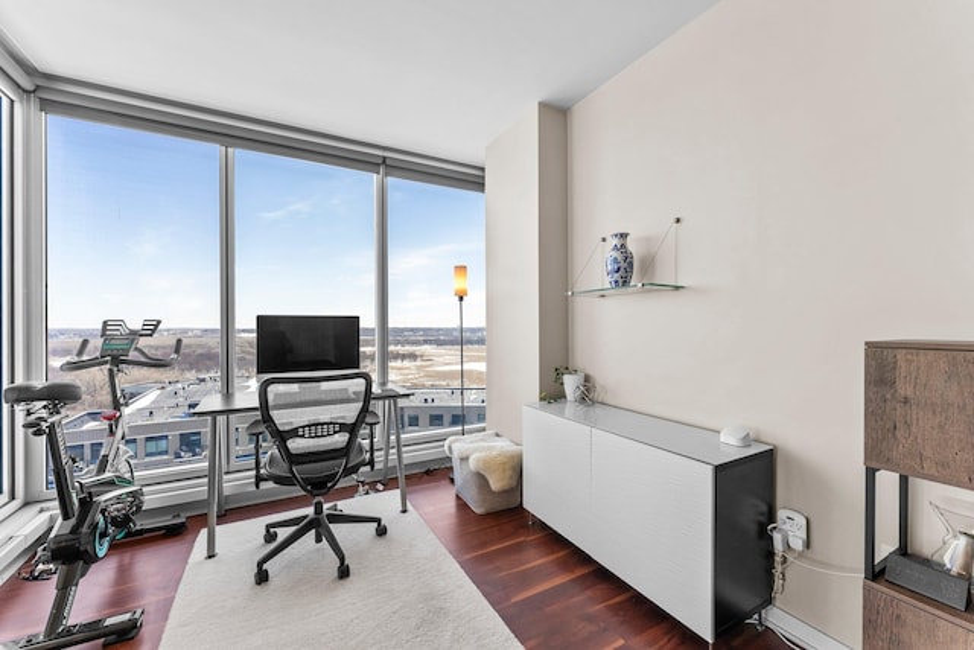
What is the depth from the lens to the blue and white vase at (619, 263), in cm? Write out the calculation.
Edge pixels: (619, 232), (619, 288)
Real span across the view ≈ 30.0 cm
Apparent span = 288 - 232 = 56 px
Focal length ≈ 410 px
Distance = focal length × real span / apparent span = 410 × 30.0 / 56 = 219.6 cm
